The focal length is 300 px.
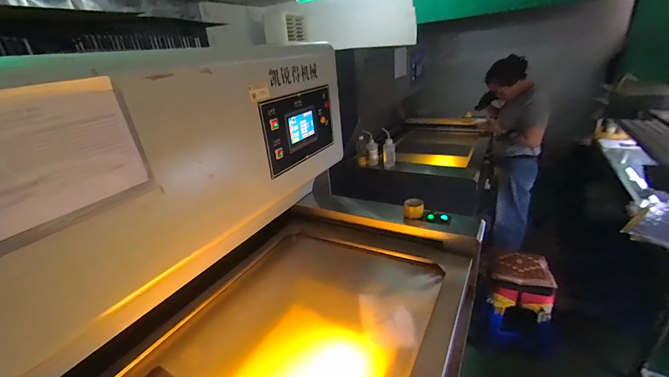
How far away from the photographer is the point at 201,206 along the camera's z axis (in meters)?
0.799

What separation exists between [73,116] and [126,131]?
0.084 meters

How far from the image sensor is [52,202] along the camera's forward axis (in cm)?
54.9

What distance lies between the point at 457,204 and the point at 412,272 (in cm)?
87.3

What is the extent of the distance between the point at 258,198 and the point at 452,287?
2.475 feet

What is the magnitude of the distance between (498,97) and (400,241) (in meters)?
1.366

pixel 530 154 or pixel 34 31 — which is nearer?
pixel 34 31

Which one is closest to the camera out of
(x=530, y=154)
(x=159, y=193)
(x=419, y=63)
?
(x=159, y=193)

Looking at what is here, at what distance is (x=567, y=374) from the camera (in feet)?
5.165

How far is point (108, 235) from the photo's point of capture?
0.646m

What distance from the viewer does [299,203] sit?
151.1 cm

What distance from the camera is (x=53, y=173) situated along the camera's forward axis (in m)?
0.543

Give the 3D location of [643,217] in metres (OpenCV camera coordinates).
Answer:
(1.725, 0.163, 1.687)

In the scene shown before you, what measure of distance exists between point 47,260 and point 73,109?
281 millimetres

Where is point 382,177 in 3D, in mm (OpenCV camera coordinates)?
(325, -76, 2050)

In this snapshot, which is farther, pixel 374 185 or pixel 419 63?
pixel 419 63

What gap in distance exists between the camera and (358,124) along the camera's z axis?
6.371 ft

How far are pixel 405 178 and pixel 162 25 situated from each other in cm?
150.4

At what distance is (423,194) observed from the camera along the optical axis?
1.996 metres

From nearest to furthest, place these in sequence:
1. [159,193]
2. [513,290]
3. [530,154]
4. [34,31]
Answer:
[159,193] < [34,31] < [513,290] < [530,154]

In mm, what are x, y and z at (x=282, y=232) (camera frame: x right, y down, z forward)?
(-258, 221, 1502)

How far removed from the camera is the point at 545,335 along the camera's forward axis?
162.3 cm

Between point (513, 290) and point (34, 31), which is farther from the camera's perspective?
point (513, 290)
